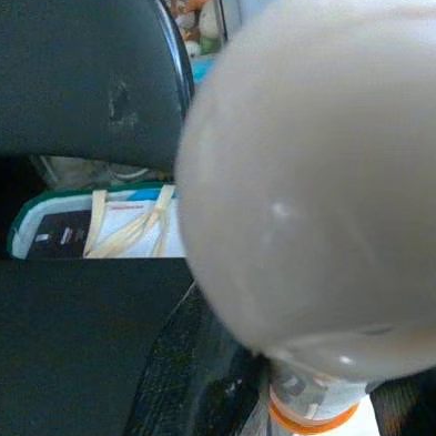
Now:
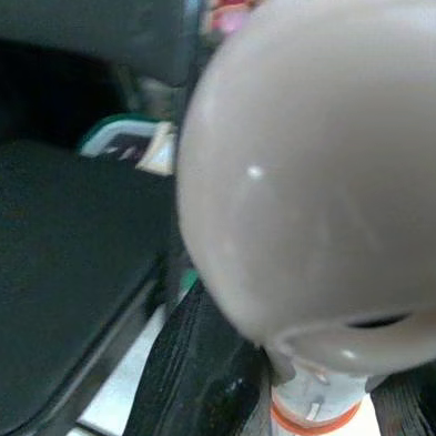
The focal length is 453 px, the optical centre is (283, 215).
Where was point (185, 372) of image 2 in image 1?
on the gripper
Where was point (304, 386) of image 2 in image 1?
moved
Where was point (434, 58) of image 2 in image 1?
moved
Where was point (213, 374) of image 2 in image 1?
on the gripper
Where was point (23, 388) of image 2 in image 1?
out of view
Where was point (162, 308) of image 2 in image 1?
hidden
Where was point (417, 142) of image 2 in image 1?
moved
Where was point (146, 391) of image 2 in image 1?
on the gripper
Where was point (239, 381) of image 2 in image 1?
on the gripper
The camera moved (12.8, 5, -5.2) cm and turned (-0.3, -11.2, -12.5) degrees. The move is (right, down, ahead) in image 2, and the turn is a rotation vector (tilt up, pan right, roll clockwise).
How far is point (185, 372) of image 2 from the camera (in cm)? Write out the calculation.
Same point in image 1: it moves with the camera, so can't triangulate
Estimated depth ≈ 6.1 cm
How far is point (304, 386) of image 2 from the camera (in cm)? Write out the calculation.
Same point in image 1: it moved, so can't triangulate
Estimated depth ≈ 8.0 cm
